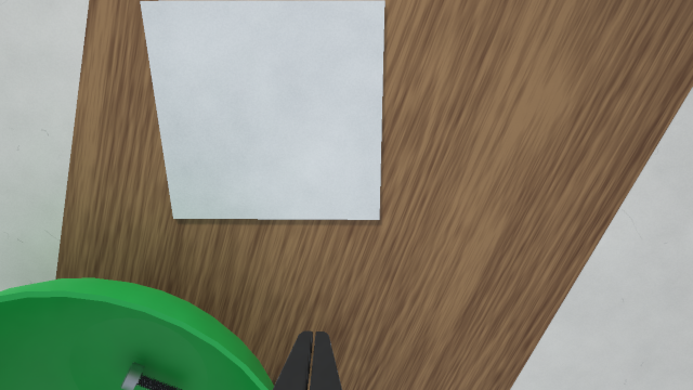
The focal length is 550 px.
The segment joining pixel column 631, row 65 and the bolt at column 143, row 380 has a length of 30.0 cm.
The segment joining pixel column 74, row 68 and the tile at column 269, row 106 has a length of 9.0 cm.
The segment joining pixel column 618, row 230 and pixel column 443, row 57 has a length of 12.9 cm.
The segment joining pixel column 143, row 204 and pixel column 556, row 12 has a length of 21.5 cm.
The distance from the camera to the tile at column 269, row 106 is 25.6 cm.
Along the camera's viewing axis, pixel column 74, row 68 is 25.3 cm out.
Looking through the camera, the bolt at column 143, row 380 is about 31.4 cm away.
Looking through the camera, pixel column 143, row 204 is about 28.1 cm away.
